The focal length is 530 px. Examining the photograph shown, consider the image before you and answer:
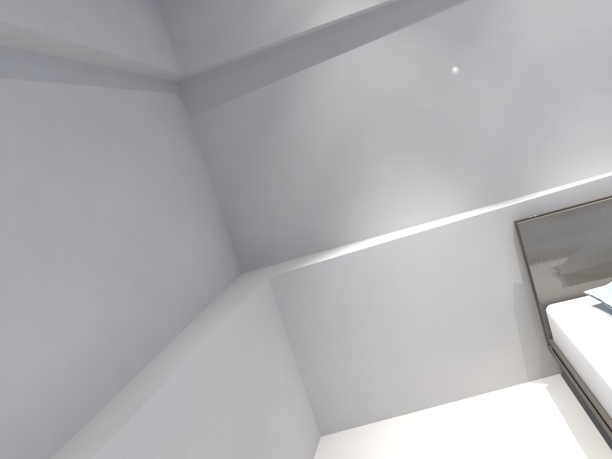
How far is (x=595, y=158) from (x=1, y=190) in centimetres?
252

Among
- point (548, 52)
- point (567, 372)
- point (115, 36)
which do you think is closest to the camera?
point (115, 36)

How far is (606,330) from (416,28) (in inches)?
63.2

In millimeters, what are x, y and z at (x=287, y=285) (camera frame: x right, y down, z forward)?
(-95, 281, 2670)

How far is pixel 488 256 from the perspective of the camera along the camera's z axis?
2.60 m

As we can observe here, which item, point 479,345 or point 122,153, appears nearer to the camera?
point 122,153

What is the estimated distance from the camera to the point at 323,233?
2865 mm

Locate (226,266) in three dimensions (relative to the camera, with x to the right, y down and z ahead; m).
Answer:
(-0.42, 0.20, 2.78)

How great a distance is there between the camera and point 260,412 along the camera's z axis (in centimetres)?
217

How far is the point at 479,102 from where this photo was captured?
2616mm

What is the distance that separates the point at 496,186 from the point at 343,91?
917 millimetres

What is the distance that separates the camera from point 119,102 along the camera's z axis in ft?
7.08

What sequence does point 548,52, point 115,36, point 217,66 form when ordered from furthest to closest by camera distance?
point 217,66 → point 548,52 → point 115,36

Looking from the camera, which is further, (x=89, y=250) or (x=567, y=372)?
(x=567, y=372)

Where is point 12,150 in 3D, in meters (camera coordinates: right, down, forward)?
(-0.82, -0.22, 1.49)

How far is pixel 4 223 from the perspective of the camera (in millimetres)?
1385

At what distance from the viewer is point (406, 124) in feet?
8.82

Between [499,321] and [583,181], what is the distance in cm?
79

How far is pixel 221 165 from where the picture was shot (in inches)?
114

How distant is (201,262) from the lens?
2.50 metres

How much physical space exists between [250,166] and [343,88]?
2.10 feet

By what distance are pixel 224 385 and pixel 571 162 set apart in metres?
1.95

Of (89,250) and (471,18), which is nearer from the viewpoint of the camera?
(89,250)
